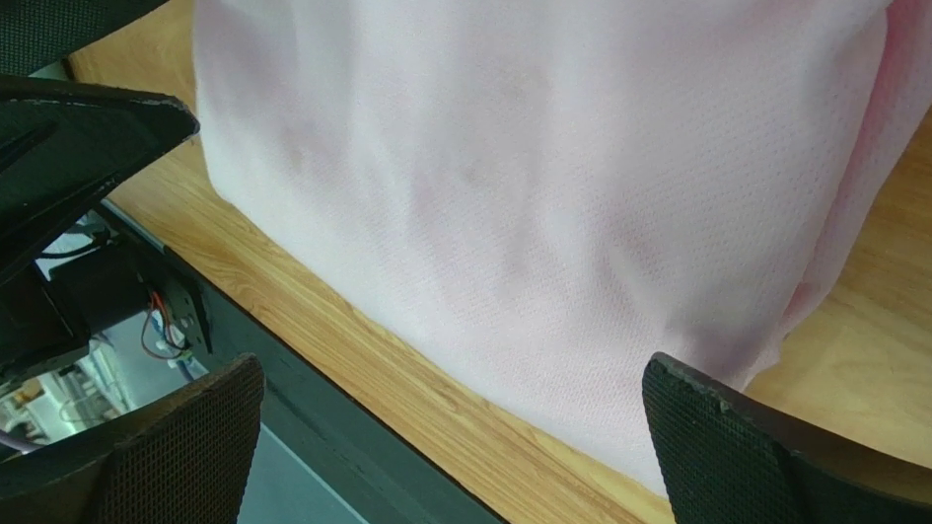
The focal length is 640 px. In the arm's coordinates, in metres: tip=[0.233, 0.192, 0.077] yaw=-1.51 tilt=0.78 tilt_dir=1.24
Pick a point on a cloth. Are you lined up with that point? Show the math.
Cloth: at (561, 131)
Spot straight below the gripper: (538, 297)
Gap right in the image ≈ -0.001 m
Gap up in the image ≈ 0.043 m
Image right, in the arm's axes = (cos(yaw), sin(yaw)) = (cos(-1.51), sin(-1.51)) = (0.061, -0.998)
Image up, in the arm's axes = (-sin(yaw), cos(yaw)) = (0.998, 0.061)
Move = gap right × image right + gap up × image up = -0.001 × (0.061, -0.998) + 0.043 × (0.998, 0.061) = (0.043, 0.004) m
Target = tip + move = (0.233, 0.192) + (0.043, 0.004) = (0.276, 0.196) m
Distance to move = √(0.043² + 0.004²) = 0.043 m
Lined up (within 0.02 m)? 0.043 ≥ 0.02, so no
